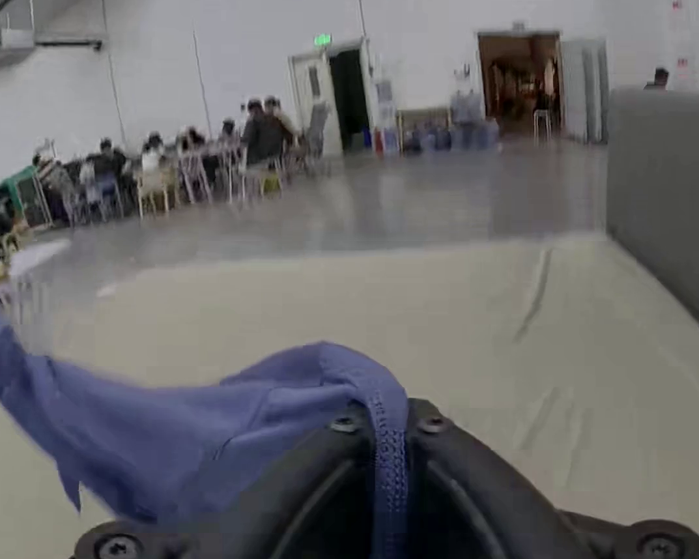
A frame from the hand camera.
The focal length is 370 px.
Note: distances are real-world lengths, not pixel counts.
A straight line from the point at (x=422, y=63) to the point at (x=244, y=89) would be 348.8cm long.
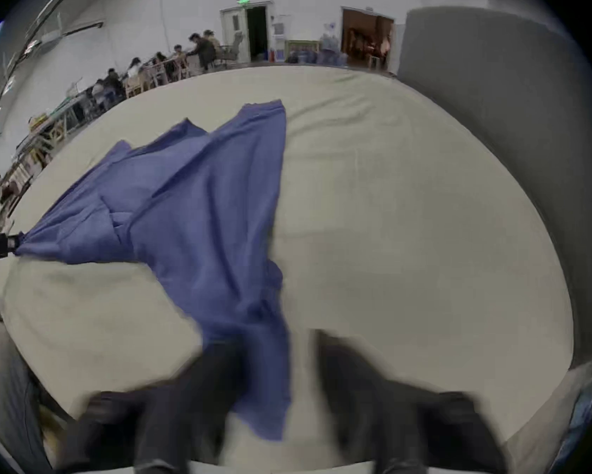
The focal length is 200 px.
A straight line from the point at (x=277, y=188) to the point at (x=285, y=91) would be 44.2cm long.
